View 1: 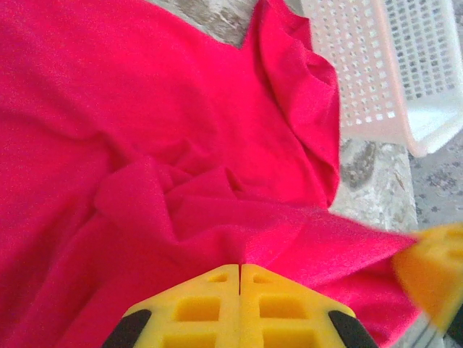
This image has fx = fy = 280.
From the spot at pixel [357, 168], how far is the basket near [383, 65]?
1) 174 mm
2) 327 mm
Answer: 1
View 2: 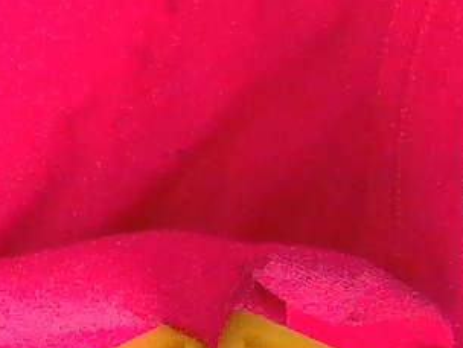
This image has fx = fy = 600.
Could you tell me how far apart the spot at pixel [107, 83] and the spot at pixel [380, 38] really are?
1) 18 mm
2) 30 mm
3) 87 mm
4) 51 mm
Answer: 3
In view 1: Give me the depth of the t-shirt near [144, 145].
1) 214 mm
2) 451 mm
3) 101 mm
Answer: 1
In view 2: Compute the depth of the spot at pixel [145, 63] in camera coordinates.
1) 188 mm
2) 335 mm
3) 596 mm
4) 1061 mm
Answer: 1
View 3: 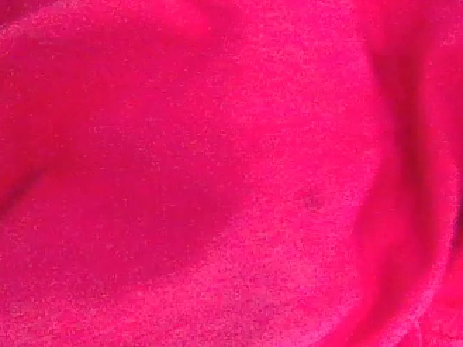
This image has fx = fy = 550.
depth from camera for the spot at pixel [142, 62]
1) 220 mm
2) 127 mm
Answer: 2
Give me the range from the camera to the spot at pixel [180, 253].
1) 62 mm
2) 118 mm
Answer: 2
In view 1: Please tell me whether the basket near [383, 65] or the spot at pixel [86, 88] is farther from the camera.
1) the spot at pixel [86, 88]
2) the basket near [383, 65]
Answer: 2
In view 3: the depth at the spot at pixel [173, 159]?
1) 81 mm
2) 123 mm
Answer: 2
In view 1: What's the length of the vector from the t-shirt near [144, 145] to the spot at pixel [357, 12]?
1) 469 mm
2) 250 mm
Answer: 2
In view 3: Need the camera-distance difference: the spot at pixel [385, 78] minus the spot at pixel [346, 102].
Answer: 21 mm
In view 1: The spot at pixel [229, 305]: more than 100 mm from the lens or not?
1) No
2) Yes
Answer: 1
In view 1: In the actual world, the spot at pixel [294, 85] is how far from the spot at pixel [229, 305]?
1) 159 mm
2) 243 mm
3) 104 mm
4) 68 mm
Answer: 2
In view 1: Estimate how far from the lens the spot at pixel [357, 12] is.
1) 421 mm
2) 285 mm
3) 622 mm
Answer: 2
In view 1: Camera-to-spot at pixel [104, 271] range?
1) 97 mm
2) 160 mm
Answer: 2
